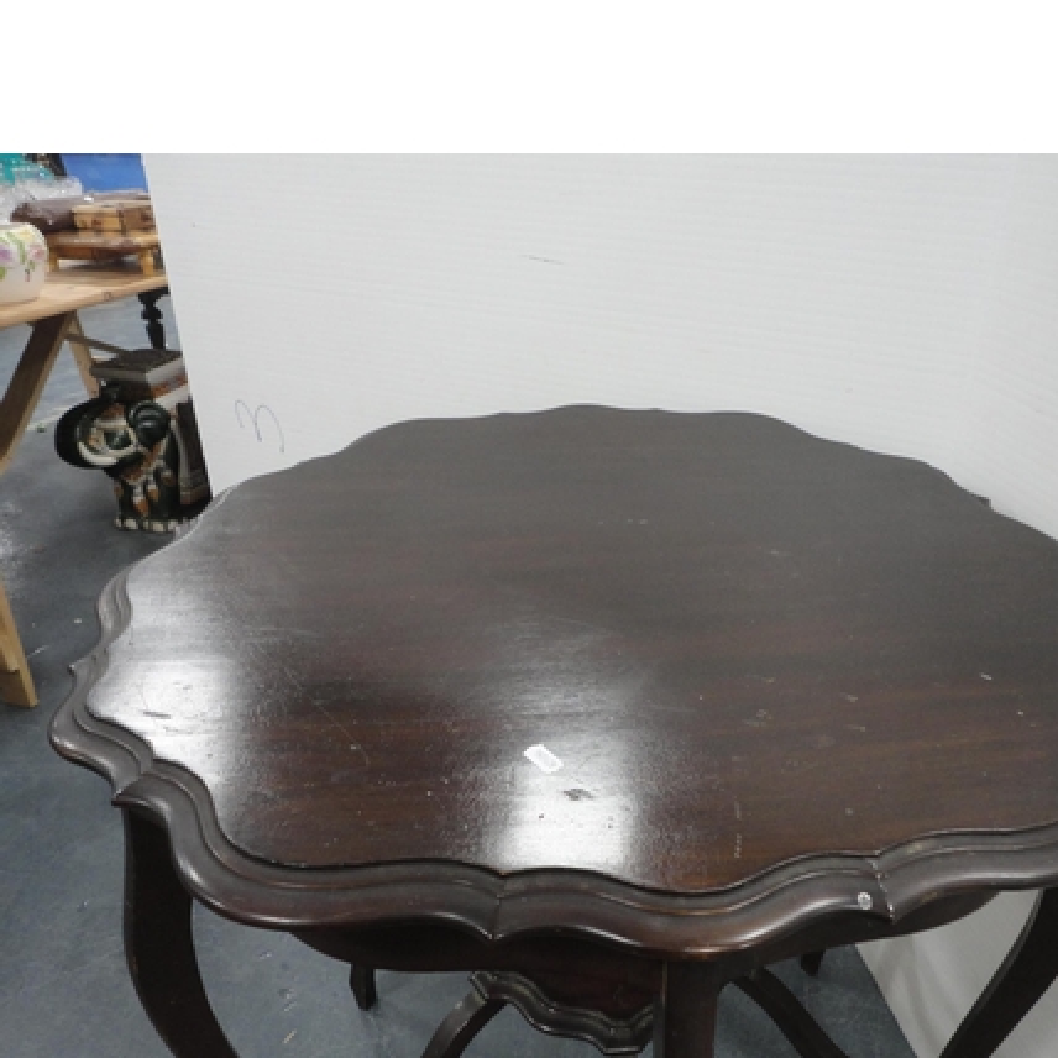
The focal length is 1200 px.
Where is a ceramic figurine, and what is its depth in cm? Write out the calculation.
Position in the image: (127, 456)
Endpoints: (87, 401), (176, 525)
Apparent size = √((176 − 87)² + (525 − 401)²) = 153 px
Physical size ≈ 30.1 cm
Depth = focal length × physical size ÷ apparent size = 1200 × 30.1 ÷ 153 = 236.1 cm
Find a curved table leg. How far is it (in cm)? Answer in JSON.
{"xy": [169, 957], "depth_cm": 92.0}
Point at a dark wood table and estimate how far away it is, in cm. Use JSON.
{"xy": [606, 725], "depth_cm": 80.7}
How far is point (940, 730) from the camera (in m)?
0.805
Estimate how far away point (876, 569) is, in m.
0.971
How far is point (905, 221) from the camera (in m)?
1.120
